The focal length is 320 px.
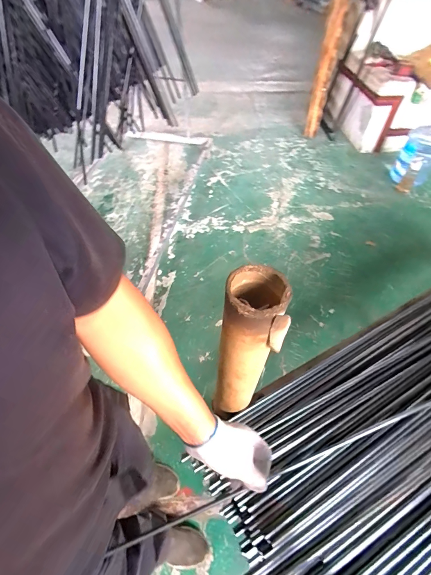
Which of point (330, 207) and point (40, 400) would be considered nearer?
point (40, 400)

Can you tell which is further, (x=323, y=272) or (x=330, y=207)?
(x=330, y=207)

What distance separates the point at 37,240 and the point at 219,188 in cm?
215.0

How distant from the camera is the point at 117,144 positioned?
1389mm

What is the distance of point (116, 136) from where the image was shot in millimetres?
1389

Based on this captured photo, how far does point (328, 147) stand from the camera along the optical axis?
246.6 centimetres

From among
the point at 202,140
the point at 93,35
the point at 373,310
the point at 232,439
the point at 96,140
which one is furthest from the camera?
the point at 202,140

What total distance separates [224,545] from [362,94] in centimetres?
273.0

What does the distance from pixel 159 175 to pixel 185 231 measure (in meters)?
0.624

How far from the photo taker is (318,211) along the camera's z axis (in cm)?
208.9

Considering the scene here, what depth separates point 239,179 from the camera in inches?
91.60

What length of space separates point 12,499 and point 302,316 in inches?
61.12

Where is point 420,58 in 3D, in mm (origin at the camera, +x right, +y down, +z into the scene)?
(1300, -1450, 1993)

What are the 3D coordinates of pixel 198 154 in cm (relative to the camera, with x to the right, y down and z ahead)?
(-13.2, -103.1, 245.0)

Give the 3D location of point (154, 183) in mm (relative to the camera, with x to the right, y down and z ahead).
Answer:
(-447, -763, 2315)

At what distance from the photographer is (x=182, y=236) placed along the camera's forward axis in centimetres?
203.0

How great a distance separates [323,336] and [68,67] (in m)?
1.557

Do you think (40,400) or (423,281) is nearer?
(40,400)

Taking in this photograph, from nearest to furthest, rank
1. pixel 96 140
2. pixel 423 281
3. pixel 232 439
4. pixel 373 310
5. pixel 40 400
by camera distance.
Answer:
pixel 40 400
pixel 232 439
pixel 96 140
pixel 373 310
pixel 423 281

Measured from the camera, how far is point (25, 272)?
0.217m

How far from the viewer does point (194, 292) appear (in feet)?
5.740

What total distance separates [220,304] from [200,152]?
4.504 ft

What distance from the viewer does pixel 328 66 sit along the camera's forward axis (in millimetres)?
2169
